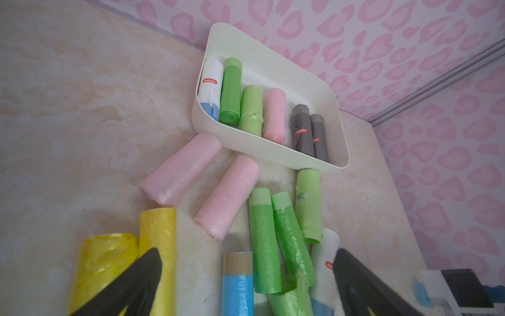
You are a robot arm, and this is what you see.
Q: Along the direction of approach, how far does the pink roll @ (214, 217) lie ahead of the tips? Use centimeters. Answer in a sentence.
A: The gripper's remaining advance to be level with the pink roll @ (214, 217) is 12.2 cm.
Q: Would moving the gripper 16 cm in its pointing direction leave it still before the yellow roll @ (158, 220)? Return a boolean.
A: False
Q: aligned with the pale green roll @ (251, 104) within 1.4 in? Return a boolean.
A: True
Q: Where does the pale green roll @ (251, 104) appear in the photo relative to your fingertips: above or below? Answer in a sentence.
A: In the photo, the pale green roll @ (251, 104) is above the fingertips.
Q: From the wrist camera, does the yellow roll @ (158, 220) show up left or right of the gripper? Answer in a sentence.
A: To line up with the yellow roll @ (158, 220), the gripper must shift left.
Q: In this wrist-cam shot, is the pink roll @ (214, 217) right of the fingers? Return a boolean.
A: False
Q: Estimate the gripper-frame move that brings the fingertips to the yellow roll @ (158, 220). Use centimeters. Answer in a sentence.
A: The TCP reaches the yellow roll @ (158, 220) after a tool-frame translation of 10.7 cm to the left, 7.2 cm down and 9.7 cm forward.
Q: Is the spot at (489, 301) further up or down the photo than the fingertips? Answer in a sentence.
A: The spot at (489, 301) is further down in the photo.
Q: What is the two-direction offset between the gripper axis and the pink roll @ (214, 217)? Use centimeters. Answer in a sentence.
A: Aligning the claw with the pink roll @ (214, 217) in the gripper's own frame takes 4.5 cm to the left and 9.3 cm down.
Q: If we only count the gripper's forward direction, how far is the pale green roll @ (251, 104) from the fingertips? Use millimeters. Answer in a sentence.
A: The approach depth from the fingertips to the pale green roll @ (251, 104) is about 310 mm.
